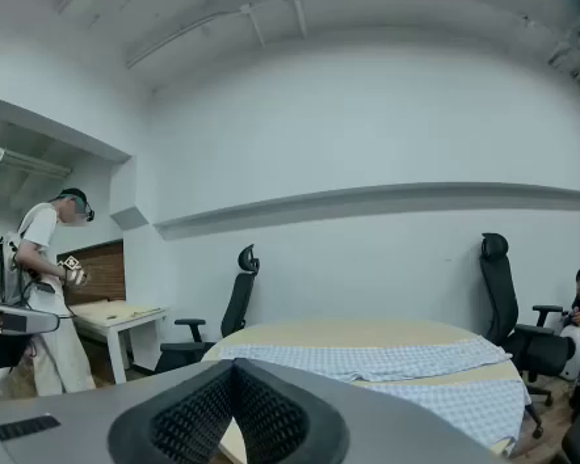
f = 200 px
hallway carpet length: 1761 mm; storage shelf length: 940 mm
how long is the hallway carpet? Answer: the hallway carpet is 1761 mm long.
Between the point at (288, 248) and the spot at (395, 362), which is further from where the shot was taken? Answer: The point at (288, 248)
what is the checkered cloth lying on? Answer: the light-colored table
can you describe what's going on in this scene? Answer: it's a wide view of a room with plain pale walls, black office chairs and a light tabletop with checkered cloth on it. on the left, a person in light clothes and a headset stands by a white-legged table, and part of another person shows at the right edge. the dark gripper is at the bottom of the view.
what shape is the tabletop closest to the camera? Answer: rounded, like an oval
